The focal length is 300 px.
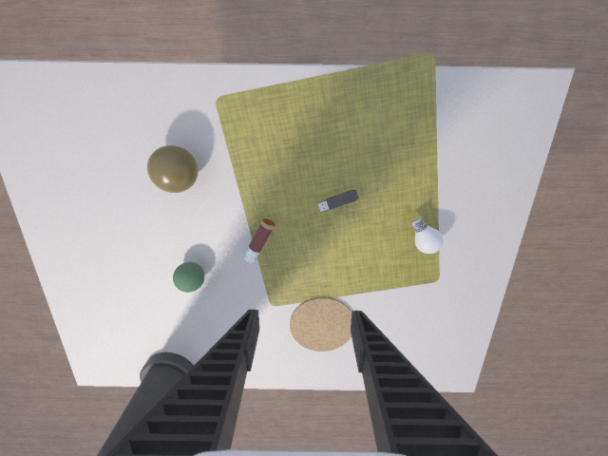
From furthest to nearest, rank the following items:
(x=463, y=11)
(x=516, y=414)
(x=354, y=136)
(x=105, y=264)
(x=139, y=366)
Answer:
(x=516, y=414) > (x=463, y=11) > (x=139, y=366) > (x=105, y=264) > (x=354, y=136)

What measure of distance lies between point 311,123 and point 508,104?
237mm

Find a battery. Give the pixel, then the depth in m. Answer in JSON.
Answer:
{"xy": [258, 240], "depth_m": 0.404}

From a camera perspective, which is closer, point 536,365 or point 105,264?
point 105,264

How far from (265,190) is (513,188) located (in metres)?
0.329

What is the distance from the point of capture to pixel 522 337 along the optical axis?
61.73 inches

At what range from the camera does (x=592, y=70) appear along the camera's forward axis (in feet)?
3.631

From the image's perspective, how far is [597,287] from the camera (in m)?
1.451

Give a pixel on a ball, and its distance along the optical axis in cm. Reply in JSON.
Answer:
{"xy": [172, 169], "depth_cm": 33.4}

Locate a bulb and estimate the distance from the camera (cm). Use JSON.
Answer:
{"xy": [426, 236], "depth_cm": 38.8}

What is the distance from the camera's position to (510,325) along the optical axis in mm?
1539

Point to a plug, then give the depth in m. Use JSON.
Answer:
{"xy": [338, 200], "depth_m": 0.393}

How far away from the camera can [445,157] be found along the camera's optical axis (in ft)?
1.245

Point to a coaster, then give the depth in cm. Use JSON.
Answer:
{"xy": [321, 324], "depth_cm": 47.3}

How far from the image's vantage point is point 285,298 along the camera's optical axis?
46.0 cm

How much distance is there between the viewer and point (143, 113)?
363mm

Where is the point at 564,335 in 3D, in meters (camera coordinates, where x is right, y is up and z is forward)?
(1.369, -0.566, 1.561)

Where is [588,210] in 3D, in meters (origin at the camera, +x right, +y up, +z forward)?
(1.251, 0.077, 1.307)

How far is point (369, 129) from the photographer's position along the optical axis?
36.8cm

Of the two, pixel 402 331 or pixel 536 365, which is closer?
pixel 402 331

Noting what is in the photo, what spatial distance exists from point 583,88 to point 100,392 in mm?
2775

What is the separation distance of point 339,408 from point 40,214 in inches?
72.34
